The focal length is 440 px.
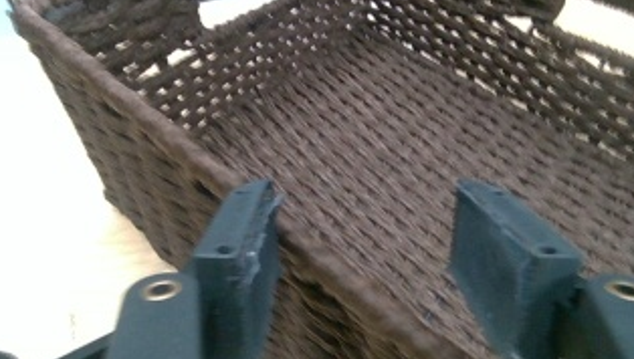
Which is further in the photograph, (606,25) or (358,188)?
(606,25)

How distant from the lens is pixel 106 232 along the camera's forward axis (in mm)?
249

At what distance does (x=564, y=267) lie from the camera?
0.232 feet

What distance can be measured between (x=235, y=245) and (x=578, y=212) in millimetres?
254

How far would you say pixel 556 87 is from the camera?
30.3cm

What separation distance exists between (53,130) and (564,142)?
0.353 m

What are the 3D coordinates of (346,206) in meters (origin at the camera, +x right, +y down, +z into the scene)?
(0.017, 0.016, 0.259)

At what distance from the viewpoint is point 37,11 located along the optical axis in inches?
7.67

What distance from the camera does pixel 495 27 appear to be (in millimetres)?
314

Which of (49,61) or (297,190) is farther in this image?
(297,190)

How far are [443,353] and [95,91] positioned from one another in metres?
0.158

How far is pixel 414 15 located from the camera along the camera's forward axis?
349mm

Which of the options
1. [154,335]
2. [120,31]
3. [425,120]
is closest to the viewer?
[154,335]

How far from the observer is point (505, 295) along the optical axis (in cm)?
7.9

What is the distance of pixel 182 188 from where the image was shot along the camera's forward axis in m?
0.162

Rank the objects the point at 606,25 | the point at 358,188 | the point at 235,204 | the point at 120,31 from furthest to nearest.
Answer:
the point at 606,25, the point at 358,188, the point at 120,31, the point at 235,204

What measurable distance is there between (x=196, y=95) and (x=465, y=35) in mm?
201

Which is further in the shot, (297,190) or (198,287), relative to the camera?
(297,190)

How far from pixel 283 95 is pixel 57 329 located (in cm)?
20.2

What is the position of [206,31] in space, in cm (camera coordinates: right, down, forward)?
(-6.7, -9.1, 27.1)

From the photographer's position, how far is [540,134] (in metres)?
0.304

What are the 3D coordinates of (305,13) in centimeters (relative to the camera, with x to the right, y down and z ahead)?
(-0.8, -12.3, 32.5)

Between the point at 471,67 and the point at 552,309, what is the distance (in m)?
0.294
